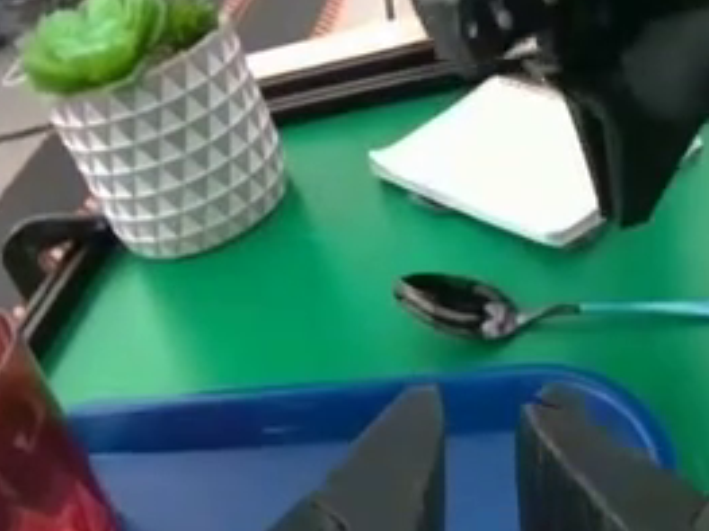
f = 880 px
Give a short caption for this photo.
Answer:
Robot gripper over a tabletop tray
Pick the farther one: the spot at (510, 456) or the spot at (438, 190). Answer in a sentence.
Answer:
Of the spot at (510, 456) and the spot at (438, 190), the one with the larger depth is the spot at (438, 190).
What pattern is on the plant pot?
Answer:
The pot is covered in rows of grey and white triangles.
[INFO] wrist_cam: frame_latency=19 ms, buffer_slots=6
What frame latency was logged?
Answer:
The logged frame latency was 19 ms.
Where along the depth axis is the spoon seen at (610, 308), counting from the camera? Answer in a sentence.
Answer:
The spoon seen at (610, 308) appears at a camera distance of 46.4 centimetres.
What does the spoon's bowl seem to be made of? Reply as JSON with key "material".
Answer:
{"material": "metal"}
